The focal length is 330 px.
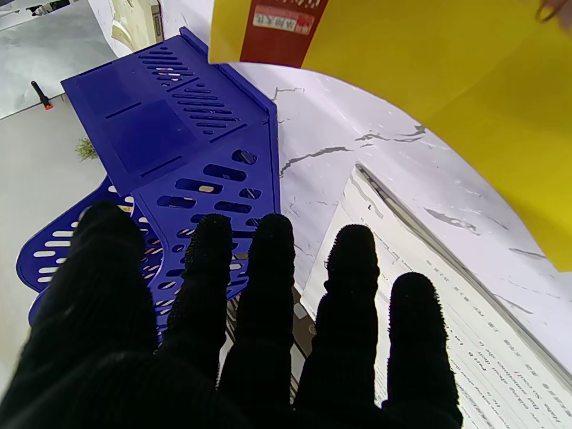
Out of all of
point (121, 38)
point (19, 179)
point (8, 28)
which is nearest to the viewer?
point (121, 38)

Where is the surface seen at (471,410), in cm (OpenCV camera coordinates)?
(12.5, 13.3, 22.3)

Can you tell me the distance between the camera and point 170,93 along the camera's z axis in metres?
0.27

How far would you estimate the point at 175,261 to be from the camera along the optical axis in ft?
0.97

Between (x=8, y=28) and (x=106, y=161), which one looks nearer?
(x=106, y=161)

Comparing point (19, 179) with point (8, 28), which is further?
point (8, 28)

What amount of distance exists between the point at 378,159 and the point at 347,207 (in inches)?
1.99

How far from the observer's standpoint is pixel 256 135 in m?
0.25

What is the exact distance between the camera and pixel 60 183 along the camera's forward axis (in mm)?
818

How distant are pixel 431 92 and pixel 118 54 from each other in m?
0.84

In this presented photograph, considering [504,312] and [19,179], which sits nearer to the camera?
[504,312]

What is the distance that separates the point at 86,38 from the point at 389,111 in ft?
8.78

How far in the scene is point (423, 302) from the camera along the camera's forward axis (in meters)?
0.12

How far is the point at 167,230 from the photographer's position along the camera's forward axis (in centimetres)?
26.5

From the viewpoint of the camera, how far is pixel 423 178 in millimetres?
159

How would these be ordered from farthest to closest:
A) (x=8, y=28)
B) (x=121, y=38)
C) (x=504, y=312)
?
(x=8, y=28) > (x=121, y=38) > (x=504, y=312)

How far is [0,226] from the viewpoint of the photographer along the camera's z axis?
742 mm

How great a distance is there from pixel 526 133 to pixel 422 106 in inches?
1.19

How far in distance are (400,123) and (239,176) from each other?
6.14 inches

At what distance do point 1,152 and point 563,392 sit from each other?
1239 mm

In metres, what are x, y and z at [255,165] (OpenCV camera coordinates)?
(-0.026, -0.041, 0.273)

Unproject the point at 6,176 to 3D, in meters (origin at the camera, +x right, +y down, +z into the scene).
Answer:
(-0.772, -0.107, 0.840)

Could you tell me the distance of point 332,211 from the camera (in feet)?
0.83
